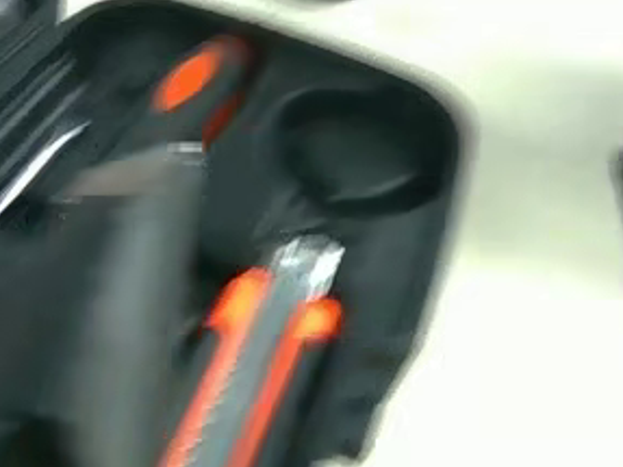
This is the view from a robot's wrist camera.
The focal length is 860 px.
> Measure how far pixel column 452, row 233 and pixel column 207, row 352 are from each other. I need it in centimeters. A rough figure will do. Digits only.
9
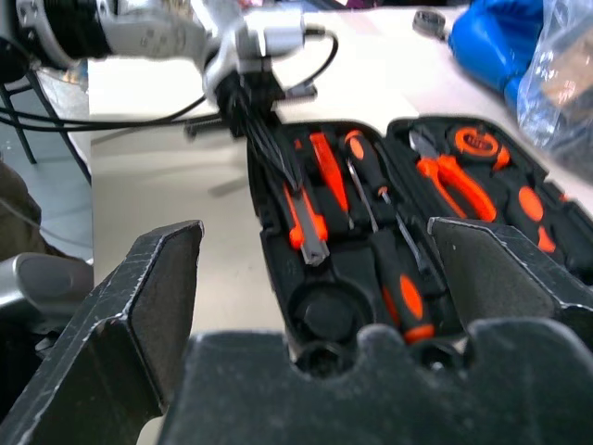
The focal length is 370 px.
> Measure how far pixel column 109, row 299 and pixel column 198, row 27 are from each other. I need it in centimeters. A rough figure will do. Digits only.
30
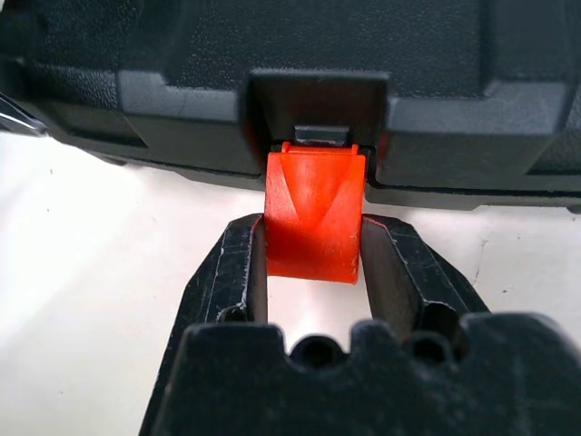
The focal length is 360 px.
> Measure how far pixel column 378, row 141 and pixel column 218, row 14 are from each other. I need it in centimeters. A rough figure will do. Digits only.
5
